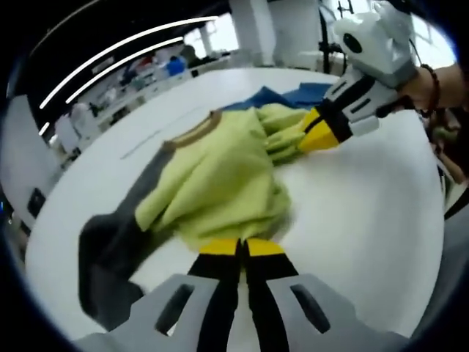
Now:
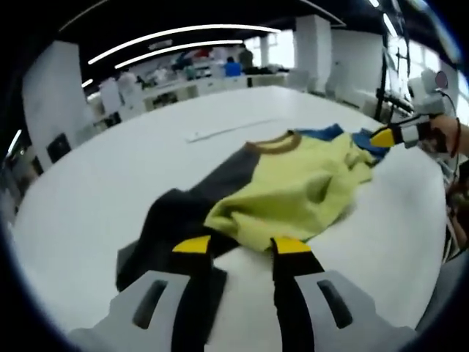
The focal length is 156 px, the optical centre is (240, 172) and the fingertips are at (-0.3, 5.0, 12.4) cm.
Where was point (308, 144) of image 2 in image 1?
[229, 119]
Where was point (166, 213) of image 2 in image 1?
[92, 240]
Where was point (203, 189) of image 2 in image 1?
[125, 205]
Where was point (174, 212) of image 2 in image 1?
[101, 237]
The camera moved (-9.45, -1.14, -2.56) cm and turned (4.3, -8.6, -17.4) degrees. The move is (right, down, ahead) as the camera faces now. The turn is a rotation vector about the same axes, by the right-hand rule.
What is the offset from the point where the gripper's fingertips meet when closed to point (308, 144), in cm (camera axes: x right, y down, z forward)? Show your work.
In image 1: (229, 119)
Lens distortion: too large to triangulate
Estimated depth ~ 30.2 cm
Right of the camera ~ 14.4 cm
Down from the camera ~ -5.7 cm
Offset = (right, down, depth) - fingertips = (14.4, -5.7, 30.2) - (-0.3, 5.0, 12.4) = (14.7, -10.7, 17.8) cm
Would closing now pinch that exact spot? no
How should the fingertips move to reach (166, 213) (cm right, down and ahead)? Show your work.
In image 1: (92, 240)
Lens distortion: too large to triangulate
Estimated depth ~ 15.8 cm
Right of the camera ~ -8.3 cm
Down from the camera ~ 4.6 cm
Offset = (right, down, depth) - fingertips = (-8.3, 4.6, 15.8) - (-0.3, 5.0, 12.4) = (-8.0, -0.4, 3.4) cm
Would closing now pinch that exact spot? no
